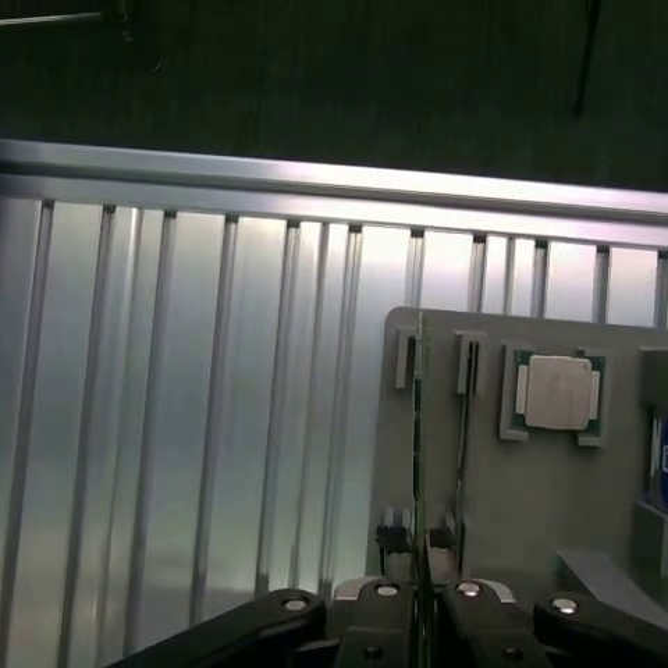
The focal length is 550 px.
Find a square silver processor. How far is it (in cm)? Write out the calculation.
Position in the image: (561, 383)
Opposite edges: (558, 429), (563, 356)
Size in the image = sqrt((563 - 558)**2 + (429 - 356)**2) = 73 px
True size ~ 4.4 cm
Depth = focal length * true size / size in the image = 550 * 4.4 / 73 = 33.2 cm
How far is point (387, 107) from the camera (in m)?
1.186
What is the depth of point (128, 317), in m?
0.347
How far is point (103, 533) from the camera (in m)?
0.340
